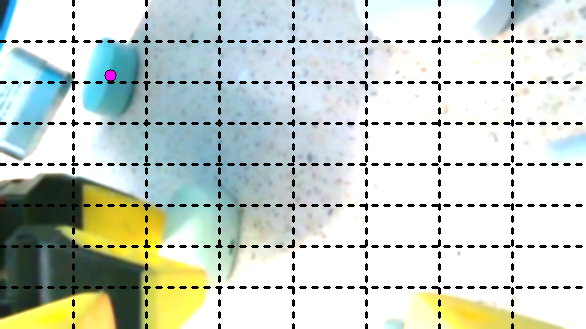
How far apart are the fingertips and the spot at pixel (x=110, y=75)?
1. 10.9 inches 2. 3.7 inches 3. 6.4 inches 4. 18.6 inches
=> 1.
